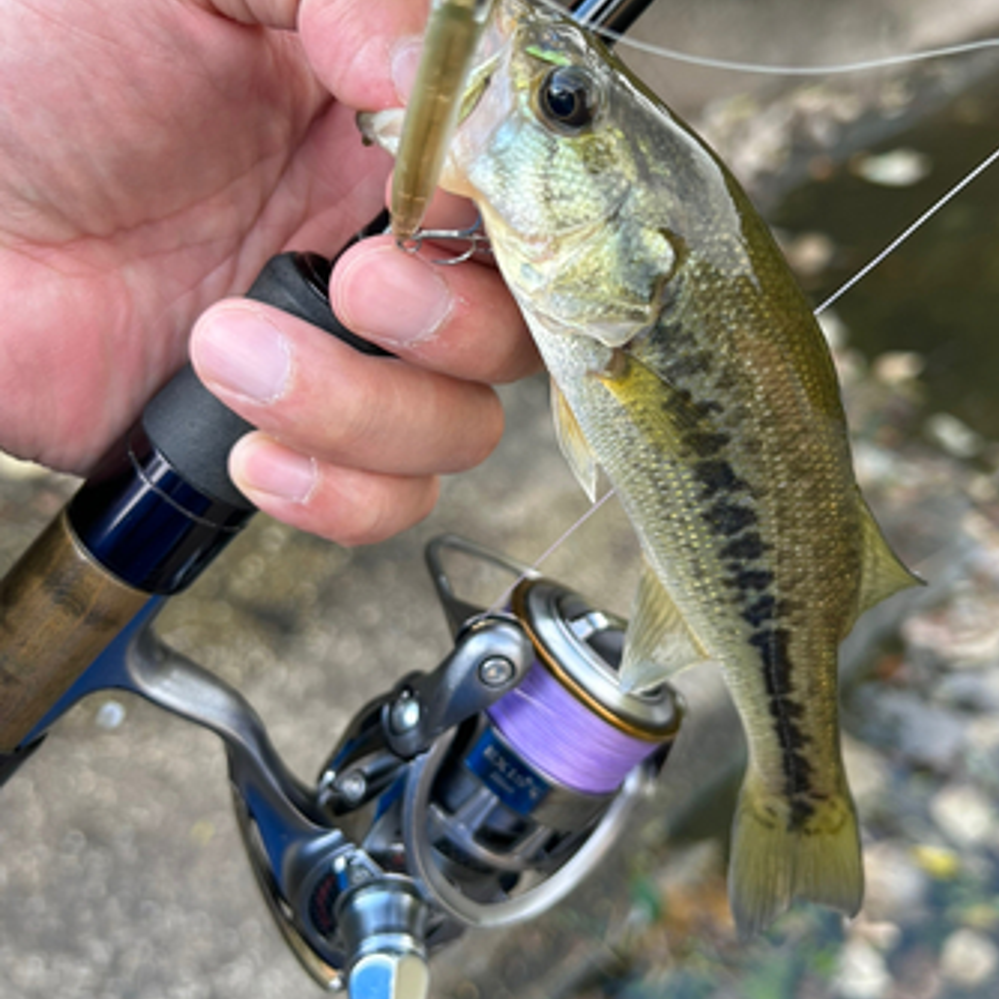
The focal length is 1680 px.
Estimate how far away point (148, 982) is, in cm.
45.0
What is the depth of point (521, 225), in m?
0.283
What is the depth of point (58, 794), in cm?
46.6
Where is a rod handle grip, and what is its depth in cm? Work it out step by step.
Pixel: (213, 420)
Edges: (174, 468), (327, 261)
Span in pixels = sqrt((327 - 174)^2 + (468 - 261)^2) = 257 px
Physical span ≈ 4.9 cm
Depth = focal length * physical span / span in pixels = 1680 * 4.9 / 257 = 32.0 cm
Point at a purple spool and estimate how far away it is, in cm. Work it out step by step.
Pixel: (566, 737)
Edges: (503, 698), (626, 773)
Span in pixels = sqrt((626 - 503)^2 + (773 - 698)^2) = 144 px
Physical span ≈ 3.0 cm
Depth = focal length * physical span / span in pixels = 1680 * 3.0 / 144 = 35.0 cm
